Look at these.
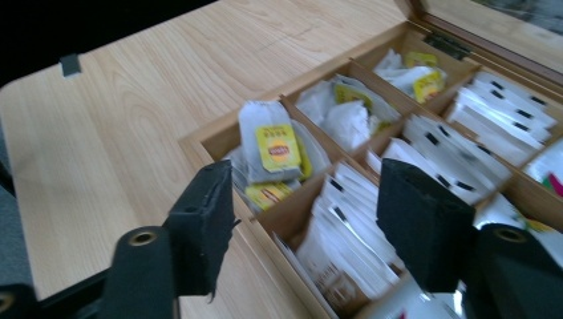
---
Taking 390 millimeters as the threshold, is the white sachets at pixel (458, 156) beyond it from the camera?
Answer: no
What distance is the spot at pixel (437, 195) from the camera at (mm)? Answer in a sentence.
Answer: In camera coordinates, the spot at pixel (437, 195) has a depth of 75 millimeters.
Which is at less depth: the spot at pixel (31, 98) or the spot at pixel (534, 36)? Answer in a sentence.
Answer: When the spot at pixel (31, 98) and the spot at pixel (534, 36) are compared by distance to the camera, the closer is the spot at pixel (534, 36).
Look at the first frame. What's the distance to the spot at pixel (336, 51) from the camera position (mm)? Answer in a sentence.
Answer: The z-distance from the camera to the spot at pixel (336, 51) is 362 millimeters.
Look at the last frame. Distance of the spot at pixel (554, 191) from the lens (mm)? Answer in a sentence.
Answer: Measured from the camera, the spot at pixel (554, 191) is 173 millimeters away.
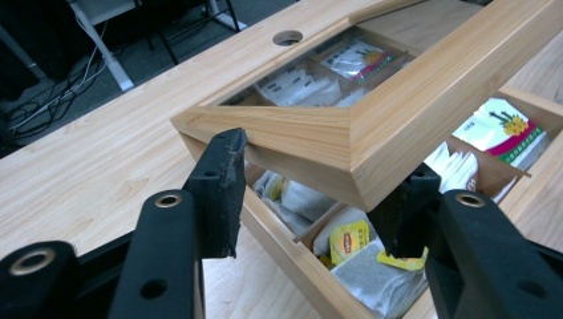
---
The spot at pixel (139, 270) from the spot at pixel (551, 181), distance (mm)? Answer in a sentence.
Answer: The real-world distance between the spot at pixel (139, 270) and the spot at pixel (551, 181) is approximately 341 millimeters.
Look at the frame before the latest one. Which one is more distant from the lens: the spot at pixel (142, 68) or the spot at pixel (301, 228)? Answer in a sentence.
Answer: Given the spot at pixel (142, 68) and the spot at pixel (301, 228), the farther one from the lens is the spot at pixel (142, 68).
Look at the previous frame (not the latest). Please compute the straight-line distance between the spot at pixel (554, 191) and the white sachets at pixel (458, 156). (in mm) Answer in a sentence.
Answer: A straight line from the spot at pixel (554, 191) to the white sachets at pixel (458, 156) would be 62 millimeters long.
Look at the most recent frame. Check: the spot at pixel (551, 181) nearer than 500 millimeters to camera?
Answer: yes
